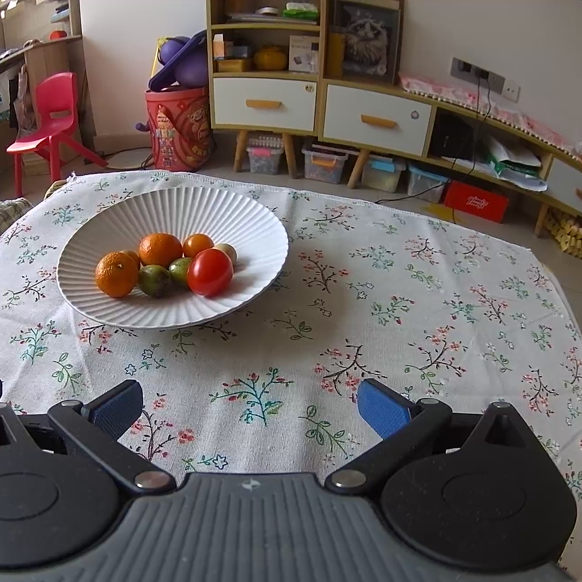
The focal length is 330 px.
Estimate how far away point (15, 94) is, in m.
1.051
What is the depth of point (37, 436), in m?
0.074
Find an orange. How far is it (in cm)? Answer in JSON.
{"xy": [117, 271], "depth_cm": 24.5}
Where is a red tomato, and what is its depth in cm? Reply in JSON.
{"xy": [211, 267], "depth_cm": 24.8}
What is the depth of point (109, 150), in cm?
148.6
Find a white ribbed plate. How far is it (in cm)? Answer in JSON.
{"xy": [228, 217], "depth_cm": 33.7}
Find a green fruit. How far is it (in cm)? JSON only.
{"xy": [154, 277], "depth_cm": 26.1}
